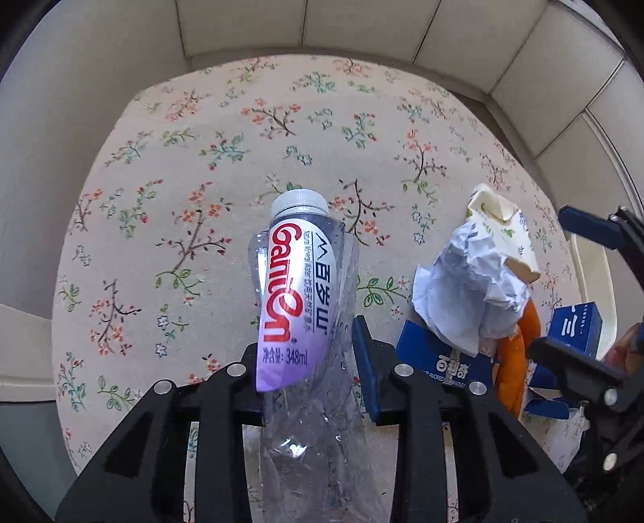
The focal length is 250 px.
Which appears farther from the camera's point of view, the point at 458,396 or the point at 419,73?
the point at 419,73

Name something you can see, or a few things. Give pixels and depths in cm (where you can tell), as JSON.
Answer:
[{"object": "crushed clear water bottle", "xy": [299, 306]}, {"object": "torn paper cup", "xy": [503, 225], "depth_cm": 17.4}, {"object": "floral cloth", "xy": [201, 161], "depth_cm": 17.2}, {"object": "blue carton", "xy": [438, 362], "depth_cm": 13.5}]

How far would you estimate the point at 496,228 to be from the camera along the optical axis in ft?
0.53

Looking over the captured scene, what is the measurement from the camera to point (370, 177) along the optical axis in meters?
0.19

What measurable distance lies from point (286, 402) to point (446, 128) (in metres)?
0.31

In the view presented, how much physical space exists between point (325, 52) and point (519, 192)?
0.78 metres

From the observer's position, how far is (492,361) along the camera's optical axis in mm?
139

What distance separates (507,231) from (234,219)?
221 millimetres

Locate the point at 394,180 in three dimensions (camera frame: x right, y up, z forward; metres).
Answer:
(0.060, 0.068, 0.193)

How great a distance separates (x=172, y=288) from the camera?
0.14 meters

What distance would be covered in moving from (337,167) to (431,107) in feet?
0.59

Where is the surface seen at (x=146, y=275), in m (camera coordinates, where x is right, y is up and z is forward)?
(-0.123, -0.009, 0.142)

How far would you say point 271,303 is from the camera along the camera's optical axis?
77mm

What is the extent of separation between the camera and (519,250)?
15.7 cm

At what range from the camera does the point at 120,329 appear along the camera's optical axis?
127mm

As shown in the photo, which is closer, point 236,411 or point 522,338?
point 236,411

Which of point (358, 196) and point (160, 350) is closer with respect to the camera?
point (160, 350)

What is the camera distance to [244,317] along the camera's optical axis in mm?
146
